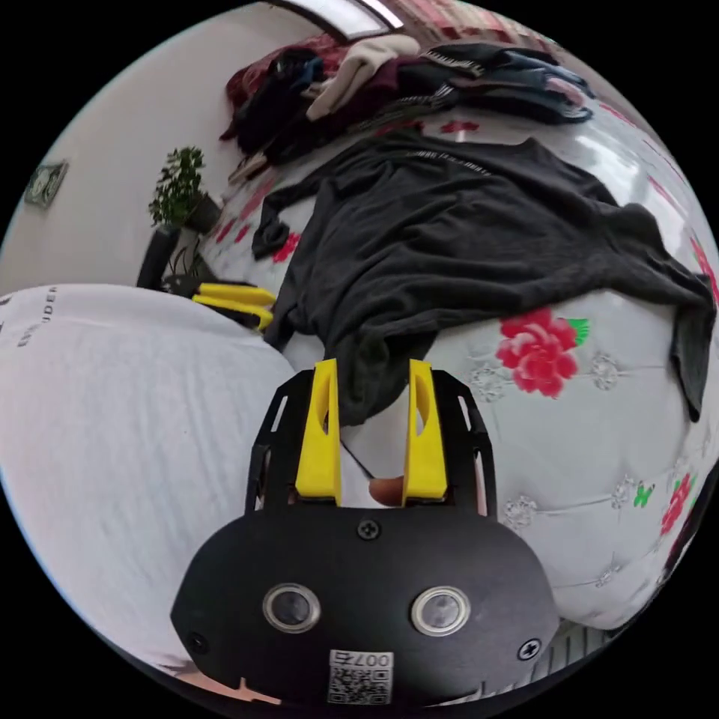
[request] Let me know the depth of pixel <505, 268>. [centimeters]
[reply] around 15.3 cm
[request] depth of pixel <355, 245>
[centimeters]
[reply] around 22.0 cm
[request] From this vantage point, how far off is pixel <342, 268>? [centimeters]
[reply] around 22.0 cm
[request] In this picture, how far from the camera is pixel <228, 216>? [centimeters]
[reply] around 69.1 cm
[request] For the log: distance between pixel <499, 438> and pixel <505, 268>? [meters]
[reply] around 0.148 m
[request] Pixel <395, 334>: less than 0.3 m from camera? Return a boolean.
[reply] true
